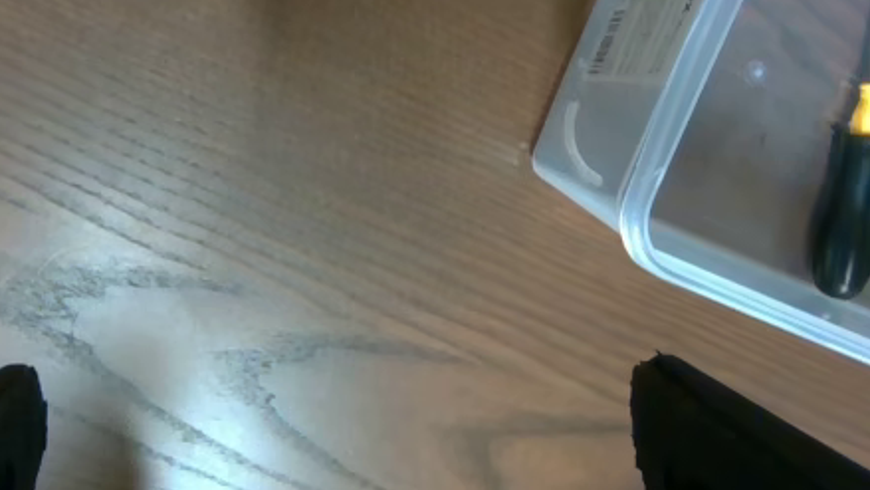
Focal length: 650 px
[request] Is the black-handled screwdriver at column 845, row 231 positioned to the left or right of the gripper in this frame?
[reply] right
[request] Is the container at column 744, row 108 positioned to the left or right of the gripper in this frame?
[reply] right
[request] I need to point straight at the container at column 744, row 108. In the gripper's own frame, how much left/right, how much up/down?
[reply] 0.18 m right / 0.03 m down
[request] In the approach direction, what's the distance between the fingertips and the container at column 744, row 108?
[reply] 0.20 m
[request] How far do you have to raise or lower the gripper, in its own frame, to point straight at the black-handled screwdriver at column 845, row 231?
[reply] 0.09 m down
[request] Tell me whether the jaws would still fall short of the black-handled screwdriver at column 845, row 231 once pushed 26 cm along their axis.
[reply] no
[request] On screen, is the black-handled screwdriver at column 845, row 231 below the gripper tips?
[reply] no
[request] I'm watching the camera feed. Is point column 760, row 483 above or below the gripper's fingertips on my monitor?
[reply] below
